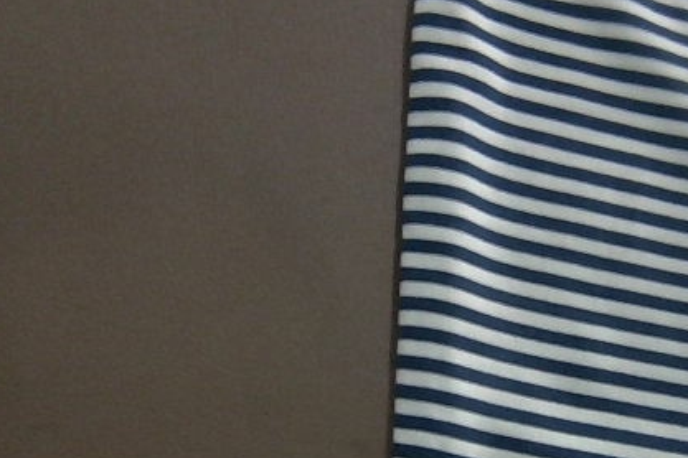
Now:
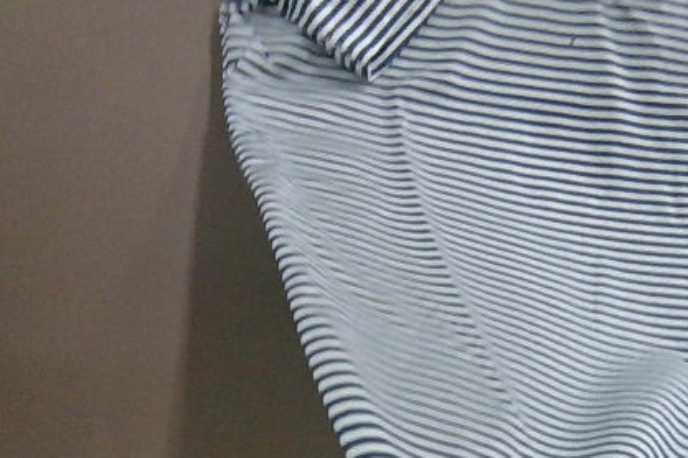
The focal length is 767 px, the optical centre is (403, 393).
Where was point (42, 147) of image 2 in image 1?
out of view
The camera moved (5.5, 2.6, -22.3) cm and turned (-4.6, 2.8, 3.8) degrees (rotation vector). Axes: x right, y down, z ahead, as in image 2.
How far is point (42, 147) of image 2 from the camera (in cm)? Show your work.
In image 1: out of view, so can't triangulate
Estimated depth: about 36.4 cm
